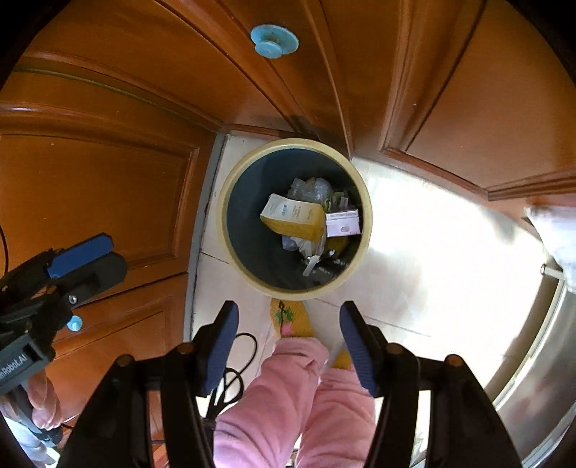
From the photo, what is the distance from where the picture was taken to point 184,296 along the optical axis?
0.63 metres

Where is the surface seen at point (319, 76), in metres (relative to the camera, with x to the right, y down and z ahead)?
(0.028, -0.154, 0.153)

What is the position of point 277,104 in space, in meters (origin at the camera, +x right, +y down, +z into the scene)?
(-0.016, -0.200, 0.261)

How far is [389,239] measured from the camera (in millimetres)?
493

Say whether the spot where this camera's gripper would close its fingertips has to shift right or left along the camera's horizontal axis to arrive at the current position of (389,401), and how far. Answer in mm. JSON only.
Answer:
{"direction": "right", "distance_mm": 31}

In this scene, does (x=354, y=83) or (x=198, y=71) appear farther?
(x=198, y=71)

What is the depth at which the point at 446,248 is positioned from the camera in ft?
1.47

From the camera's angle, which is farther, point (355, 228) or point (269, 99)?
point (355, 228)

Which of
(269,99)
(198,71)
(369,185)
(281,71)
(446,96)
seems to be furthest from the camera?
(369,185)

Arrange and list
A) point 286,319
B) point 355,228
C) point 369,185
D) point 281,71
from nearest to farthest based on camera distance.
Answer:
point 281,71 → point 355,228 → point 369,185 → point 286,319

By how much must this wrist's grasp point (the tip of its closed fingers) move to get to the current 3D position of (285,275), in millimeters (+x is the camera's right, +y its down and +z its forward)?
(-8, 16, 284)

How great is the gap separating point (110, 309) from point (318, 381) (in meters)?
0.51

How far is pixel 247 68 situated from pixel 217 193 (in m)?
0.48

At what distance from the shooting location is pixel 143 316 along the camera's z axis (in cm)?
46.9

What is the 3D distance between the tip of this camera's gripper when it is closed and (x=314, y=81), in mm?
200

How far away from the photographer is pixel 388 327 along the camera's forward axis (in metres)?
0.52

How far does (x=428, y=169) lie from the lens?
1.099 ft

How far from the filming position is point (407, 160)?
13.65 inches

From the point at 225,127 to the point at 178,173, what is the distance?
6.41 inches

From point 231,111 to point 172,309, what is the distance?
1.843ft

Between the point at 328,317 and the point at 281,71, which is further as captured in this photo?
the point at 328,317

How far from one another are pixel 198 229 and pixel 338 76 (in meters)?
0.57

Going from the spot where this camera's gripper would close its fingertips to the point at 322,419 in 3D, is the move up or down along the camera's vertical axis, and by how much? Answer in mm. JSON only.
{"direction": "down", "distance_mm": 310}

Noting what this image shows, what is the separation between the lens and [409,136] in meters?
0.25

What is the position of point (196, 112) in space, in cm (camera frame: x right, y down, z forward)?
(-19.2, -28.1, 36.8)

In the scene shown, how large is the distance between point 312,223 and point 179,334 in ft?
1.91

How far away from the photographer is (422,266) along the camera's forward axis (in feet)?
1.55
